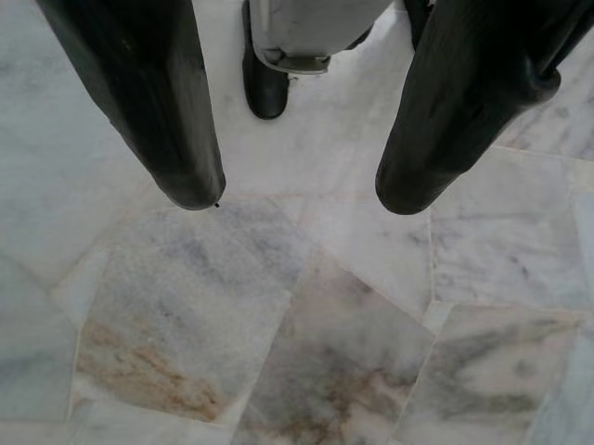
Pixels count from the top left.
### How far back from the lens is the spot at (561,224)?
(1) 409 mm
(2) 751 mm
(2)

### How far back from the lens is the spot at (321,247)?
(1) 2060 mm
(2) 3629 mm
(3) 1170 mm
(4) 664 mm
(4)

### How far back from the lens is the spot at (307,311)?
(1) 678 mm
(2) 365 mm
(1)

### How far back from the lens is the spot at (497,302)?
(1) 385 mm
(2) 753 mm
(2)

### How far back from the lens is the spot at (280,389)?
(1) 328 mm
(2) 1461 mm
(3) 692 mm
(3)

